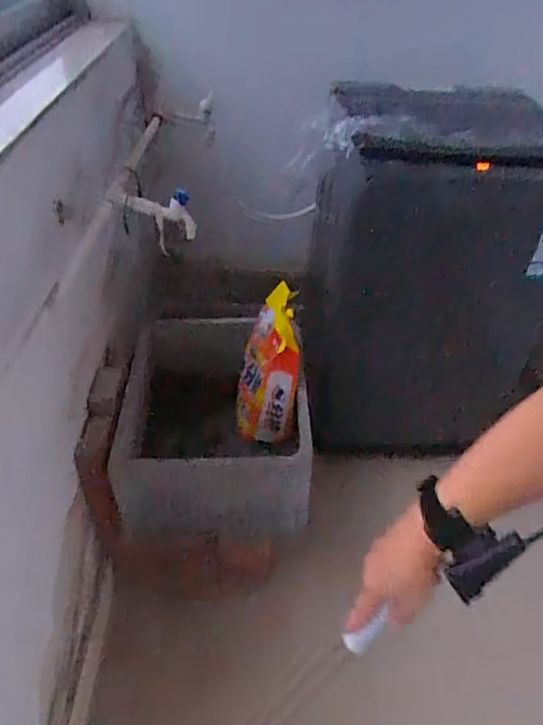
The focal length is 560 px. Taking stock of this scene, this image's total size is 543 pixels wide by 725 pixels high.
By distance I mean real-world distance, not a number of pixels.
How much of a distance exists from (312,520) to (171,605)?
378mm

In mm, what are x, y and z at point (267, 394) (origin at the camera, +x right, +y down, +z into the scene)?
(-8, 75, 1297)

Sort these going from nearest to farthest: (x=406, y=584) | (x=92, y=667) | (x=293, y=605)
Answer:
(x=406, y=584)
(x=92, y=667)
(x=293, y=605)

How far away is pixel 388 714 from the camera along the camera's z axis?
1.292 meters

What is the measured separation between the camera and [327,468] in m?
1.367

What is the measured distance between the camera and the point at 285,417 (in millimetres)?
1317

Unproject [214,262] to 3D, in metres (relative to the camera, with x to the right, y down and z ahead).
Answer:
(-0.132, -0.230, 1.294)

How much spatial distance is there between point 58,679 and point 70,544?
0.266 metres

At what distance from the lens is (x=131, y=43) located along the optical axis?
49.65 inches

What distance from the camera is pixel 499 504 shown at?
469mm

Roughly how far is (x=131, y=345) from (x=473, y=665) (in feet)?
3.698

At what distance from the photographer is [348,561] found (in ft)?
4.456

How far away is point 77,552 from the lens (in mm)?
1255

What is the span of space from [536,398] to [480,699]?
115.7cm

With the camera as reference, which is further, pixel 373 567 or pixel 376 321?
pixel 376 321

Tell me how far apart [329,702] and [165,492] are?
61.3 cm

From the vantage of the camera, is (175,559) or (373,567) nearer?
(373,567)

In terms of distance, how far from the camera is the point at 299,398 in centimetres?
131.6

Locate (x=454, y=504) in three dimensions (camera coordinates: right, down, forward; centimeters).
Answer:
(15.7, 12.2, 48.3)

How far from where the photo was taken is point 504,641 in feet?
4.296

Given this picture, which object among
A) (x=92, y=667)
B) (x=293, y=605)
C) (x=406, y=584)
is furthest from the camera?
(x=293, y=605)

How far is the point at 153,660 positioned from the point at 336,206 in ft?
3.653
